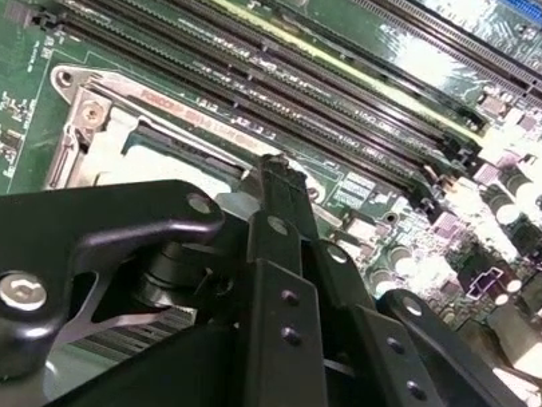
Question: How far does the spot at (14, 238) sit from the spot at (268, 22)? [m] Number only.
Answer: 0.112

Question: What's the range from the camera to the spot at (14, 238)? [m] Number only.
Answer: 0.078

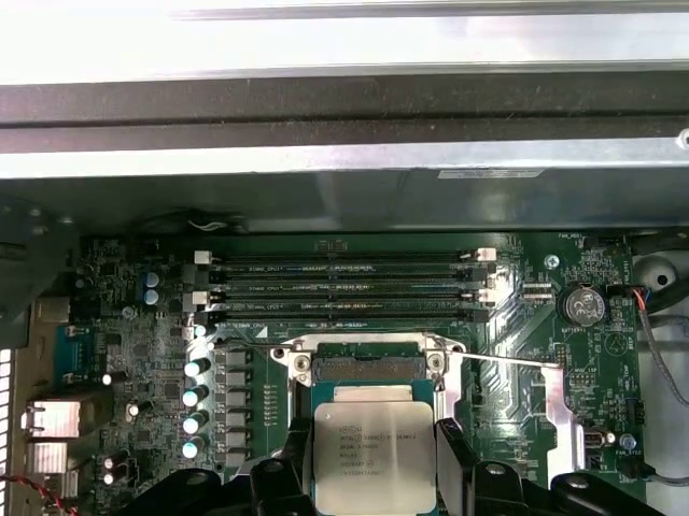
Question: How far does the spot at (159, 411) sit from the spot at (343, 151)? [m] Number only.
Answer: 0.202

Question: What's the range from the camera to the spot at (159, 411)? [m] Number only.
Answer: 0.226

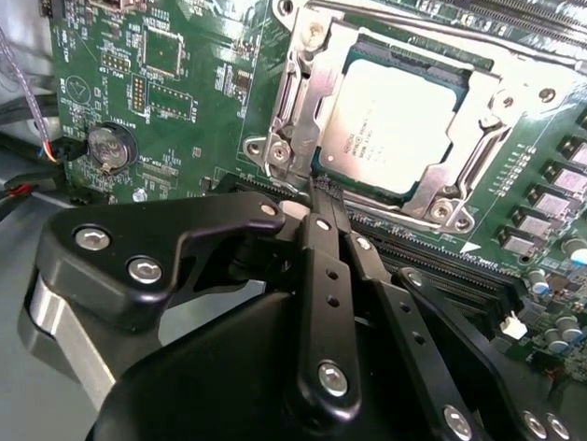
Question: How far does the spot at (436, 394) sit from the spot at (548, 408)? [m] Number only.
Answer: 0.036

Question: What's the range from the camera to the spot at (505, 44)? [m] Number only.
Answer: 0.117

